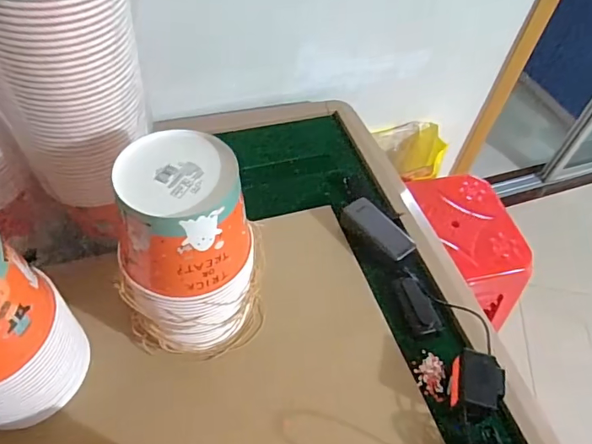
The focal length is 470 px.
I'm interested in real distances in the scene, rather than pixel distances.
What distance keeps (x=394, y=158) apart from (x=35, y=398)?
3.590ft

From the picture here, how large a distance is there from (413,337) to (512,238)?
0.460 metres

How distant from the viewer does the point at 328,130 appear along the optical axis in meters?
0.972

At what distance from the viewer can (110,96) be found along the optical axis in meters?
0.557

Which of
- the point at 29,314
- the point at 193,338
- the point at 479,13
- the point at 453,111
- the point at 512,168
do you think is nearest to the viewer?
the point at 29,314

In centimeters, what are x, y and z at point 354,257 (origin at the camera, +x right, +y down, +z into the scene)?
(9.8, 5.8, 79.0)

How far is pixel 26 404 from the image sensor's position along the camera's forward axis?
0.544m

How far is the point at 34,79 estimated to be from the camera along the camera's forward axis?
507 millimetres

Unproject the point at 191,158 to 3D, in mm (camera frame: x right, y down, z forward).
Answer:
(-116, -70, 524)

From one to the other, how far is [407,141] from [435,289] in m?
0.690

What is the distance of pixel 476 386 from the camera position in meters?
0.622

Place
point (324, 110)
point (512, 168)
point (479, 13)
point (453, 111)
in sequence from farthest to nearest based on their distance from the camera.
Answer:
point (512, 168), point (453, 111), point (479, 13), point (324, 110)

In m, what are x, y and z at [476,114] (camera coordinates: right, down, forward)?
(0.527, -0.313, 1.382)

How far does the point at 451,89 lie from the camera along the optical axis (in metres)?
1.359

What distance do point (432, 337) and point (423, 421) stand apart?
0.125 metres

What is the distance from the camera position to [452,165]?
1.538 metres

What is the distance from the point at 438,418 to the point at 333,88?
0.720 m

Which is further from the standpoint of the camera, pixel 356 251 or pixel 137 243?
pixel 356 251

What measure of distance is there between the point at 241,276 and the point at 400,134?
866mm

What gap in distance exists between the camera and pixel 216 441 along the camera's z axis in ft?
2.039

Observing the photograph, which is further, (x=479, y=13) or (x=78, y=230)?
(x=479, y=13)

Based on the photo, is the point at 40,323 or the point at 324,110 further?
the point at 324,110

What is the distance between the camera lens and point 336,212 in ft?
2.804
